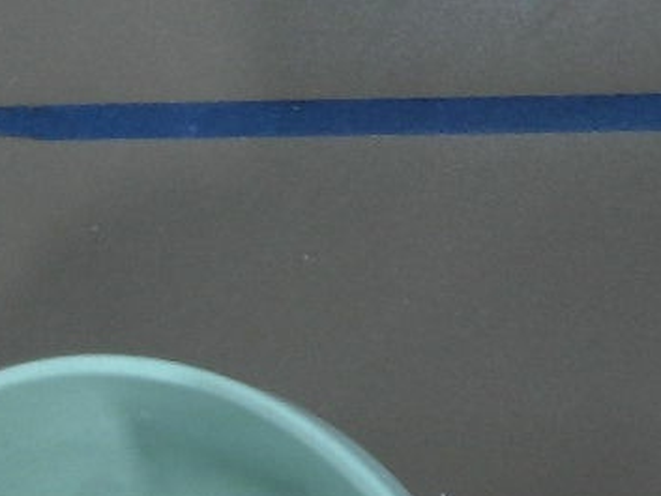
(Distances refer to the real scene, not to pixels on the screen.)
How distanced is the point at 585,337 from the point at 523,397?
0.075 feet

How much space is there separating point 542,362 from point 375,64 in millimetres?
92

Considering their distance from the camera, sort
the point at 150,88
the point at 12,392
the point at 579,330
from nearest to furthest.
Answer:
1. the point at 12,392
2. the point at 579,330
3. the point at 150,88

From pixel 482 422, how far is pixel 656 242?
2.61 inches

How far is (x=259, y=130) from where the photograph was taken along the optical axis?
24.1 centimetres

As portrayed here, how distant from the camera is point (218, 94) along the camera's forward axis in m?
0.243

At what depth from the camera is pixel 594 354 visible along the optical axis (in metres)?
0.222

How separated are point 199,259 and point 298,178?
3.5 cm

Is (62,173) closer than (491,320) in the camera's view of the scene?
No

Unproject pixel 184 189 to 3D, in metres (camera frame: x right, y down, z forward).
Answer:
(-0.040, -0.016, 0.243)

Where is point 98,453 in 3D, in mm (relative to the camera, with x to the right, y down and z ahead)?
(-52, 47, 203)

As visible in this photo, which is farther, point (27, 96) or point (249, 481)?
point (27, 96)

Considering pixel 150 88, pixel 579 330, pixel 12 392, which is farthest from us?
pixel 150 88

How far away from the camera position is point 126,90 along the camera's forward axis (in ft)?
0.813

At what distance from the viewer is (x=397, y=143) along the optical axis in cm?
23.4

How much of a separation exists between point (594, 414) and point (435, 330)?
0.047 meters

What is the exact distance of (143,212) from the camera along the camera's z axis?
0.803 feet

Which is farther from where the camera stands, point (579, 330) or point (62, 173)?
point (62, 173)

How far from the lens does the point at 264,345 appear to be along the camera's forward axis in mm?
237

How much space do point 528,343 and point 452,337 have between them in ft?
0.067

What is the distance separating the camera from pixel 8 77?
25.4cm

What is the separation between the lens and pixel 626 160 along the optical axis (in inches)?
8.81

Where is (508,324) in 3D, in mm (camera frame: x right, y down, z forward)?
(47, 20, 226)
